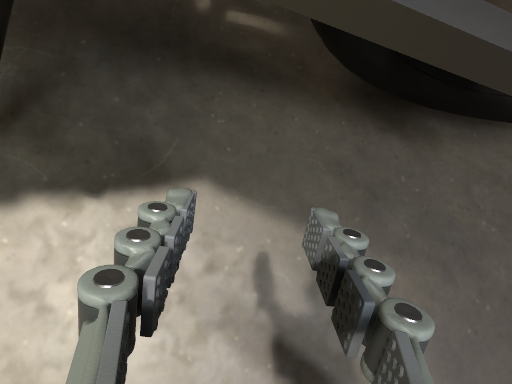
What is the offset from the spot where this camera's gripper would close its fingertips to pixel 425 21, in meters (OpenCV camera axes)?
(0.112, -0.131, 0.065)

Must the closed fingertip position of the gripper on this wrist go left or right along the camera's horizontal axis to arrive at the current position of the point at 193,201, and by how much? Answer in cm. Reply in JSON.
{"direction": "left", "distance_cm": 2.8}

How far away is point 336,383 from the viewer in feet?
1.406

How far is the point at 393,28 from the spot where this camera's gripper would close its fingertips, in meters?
0.185

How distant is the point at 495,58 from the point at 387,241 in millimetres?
311

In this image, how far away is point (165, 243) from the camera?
0.115 metres

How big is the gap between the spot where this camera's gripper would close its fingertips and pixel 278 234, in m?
0.328

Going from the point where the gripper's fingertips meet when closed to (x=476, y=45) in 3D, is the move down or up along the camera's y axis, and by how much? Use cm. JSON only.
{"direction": "up", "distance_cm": 12.1}

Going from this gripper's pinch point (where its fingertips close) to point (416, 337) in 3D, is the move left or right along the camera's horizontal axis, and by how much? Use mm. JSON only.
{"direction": "right", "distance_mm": 44}

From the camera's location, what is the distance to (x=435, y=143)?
1.824 ft

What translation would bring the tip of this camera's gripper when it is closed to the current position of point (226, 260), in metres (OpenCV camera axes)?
(-0.039, 0.074, 0.303)

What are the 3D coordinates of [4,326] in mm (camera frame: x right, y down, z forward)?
(-300, 161, 392)

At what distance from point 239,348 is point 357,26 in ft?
1.257

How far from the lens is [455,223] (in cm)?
51.9

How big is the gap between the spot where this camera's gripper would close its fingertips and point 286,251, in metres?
0.328

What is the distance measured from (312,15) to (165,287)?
0.218 metres

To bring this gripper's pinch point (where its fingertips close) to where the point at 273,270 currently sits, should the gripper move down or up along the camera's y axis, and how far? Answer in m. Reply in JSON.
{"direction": "down", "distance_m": 0.089}

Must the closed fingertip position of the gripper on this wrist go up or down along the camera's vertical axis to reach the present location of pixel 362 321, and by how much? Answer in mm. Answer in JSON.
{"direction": "down", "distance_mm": 20}

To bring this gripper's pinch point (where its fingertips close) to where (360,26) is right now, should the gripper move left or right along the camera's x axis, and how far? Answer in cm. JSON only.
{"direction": "right", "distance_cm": 7.7}

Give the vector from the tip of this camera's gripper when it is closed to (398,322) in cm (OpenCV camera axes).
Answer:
(4.1, 1.6, -5.8)
